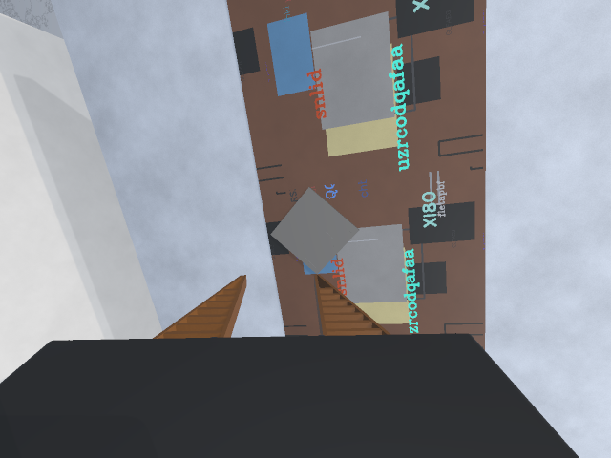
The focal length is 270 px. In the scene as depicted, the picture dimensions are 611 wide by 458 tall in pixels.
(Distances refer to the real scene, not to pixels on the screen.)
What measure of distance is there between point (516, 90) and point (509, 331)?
23.9 centimetres

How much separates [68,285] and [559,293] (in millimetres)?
751

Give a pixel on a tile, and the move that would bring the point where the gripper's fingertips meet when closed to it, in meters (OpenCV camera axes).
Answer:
(314, 231), offset (0.025, -0.027, 0.139)

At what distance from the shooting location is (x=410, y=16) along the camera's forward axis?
9.40 inches

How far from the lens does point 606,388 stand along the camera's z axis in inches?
11.19

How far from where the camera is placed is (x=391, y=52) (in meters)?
0.25

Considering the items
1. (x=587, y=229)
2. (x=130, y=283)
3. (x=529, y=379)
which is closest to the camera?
(x=587, y=229)

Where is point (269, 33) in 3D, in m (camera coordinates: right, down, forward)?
(-0.035, -0.190, 0.264)

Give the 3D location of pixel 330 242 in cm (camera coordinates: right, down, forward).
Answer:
(2.8, 1.5, 29.9)

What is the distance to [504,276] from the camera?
27.7cm

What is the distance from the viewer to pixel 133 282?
0.66 meters

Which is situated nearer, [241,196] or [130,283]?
[241,196]

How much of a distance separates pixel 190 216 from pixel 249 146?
0.373 ft

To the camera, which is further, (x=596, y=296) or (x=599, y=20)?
(x=596, y=296)

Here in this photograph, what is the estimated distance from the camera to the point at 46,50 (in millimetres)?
543

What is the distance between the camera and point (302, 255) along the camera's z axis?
0.31m

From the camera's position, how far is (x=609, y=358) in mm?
276

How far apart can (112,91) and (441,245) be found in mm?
403
